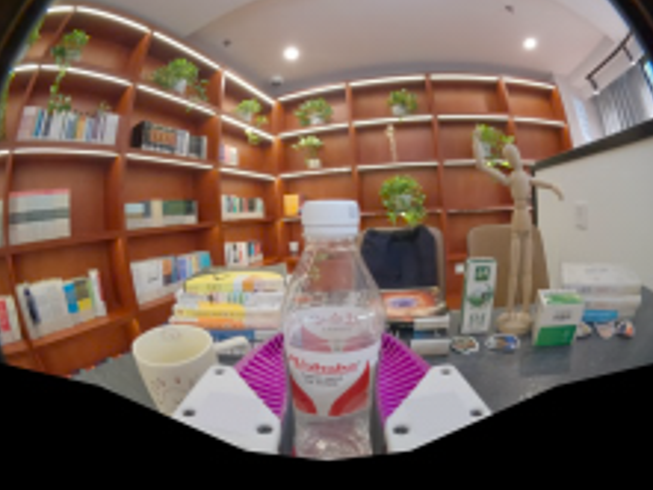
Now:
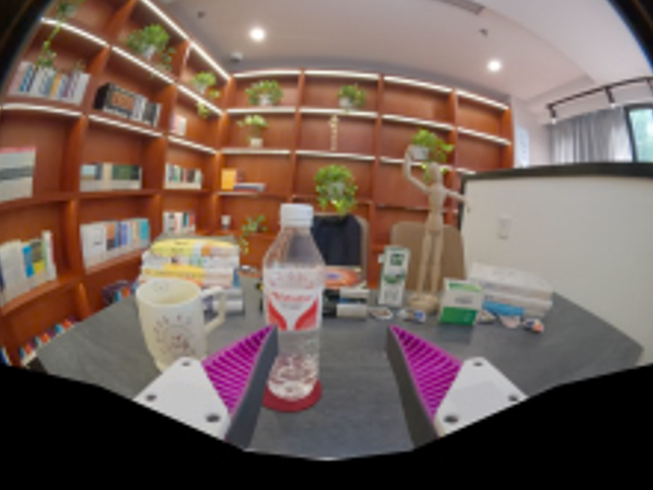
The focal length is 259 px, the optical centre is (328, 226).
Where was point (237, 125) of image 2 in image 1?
[293, 148]
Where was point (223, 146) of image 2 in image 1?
[281, 171]
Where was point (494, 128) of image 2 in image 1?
[547, 111]
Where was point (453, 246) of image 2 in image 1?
[534, 246]
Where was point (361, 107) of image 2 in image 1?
[415, 112]
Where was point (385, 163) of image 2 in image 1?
[450, 166]
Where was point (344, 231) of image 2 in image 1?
[416, 246]
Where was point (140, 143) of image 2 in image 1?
[191, 177]
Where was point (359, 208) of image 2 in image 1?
[429, 217]
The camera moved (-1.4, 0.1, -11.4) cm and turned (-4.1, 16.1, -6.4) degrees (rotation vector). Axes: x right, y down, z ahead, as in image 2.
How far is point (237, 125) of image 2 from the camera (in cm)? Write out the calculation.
In image 1: (293, 148)
Lens distortion: too large to triangulate
Depth: about 251.1 cm
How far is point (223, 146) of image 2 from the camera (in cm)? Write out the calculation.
In image 1: (281, 171)
Lens distortion: too large to triangulate
Depth: about 242.6 cm
